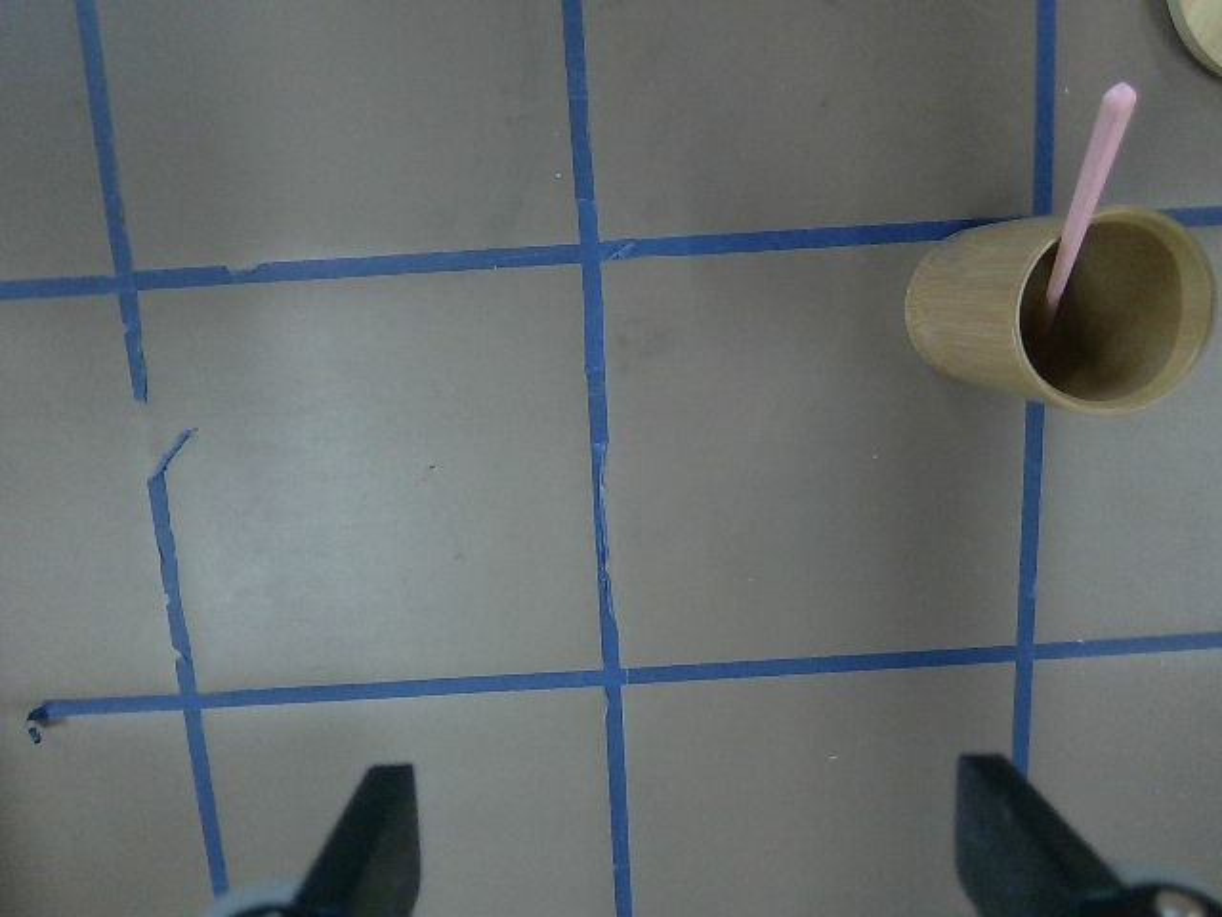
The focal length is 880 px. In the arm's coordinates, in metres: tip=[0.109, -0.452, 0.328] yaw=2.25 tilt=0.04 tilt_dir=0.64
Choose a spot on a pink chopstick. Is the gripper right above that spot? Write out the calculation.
Pink chopstick: pixel (1117, 104)
Spot straight below the gripper: (639, 482)
Offset right in the picture: about 0.134 m
Offset up in the picture: about 0.146 m
Picture right, in the arm's axes = (cos(yaw), sin(yaw)) = (cos(2.25), sin(2.25)) = (-0.628, 0.778)
Picture up, in the arm's axes = (-sin(yaw), cos(yaw)) = (-0.778, -0.628)
Move = offset right * picture right + offset up * picture up = 0.134 * (-0.628, 0.778) + 0.146 * (-0.778, -0.628) = (-0.198, 0.013) m
Target = tip + move = (0.109, -0.452) + (-0.198, 0.013) = (-0.089, -0.439) m
Length of the move = sqrt((-0.198)^2 + 0.013^2) = 0.198 m
Lined up (within 0.02 m)? 0.198 >= 0.02, so no
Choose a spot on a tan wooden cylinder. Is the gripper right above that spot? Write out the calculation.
Tan wooden cylinder: pixel (1127, 339)
Spot straight below the gripper: (639, 482)
Offset right in the picture: about 0.221 m
Offset up in the picture: about 0.076 m
Picture right, in the arm's axes = (cos(yaw), sin(yaw)) = (cos(2.25), sin(2.25)) = (-0.628, 0.778)
Picture up, in the arm's axes = (-sin(yaw), cos(yaw)) = (-0.778, -0.628)
Move = offset right * picture right + offset up * picture up = 0.221 * (-0.628, 0.778) + 0.076 * (-0.778, -0.628) = (-0.198, 0.124) m
Target = tip + move = (0.109, -0.452) + (-0.198, 0.124) = (-0.089, -0.328) m
Length of the move = sqrt((-0.198)^2 + 0.124^2) = 0.234 m
Lined up (within 0.02 m)? 0.234 >= 0.02, so no
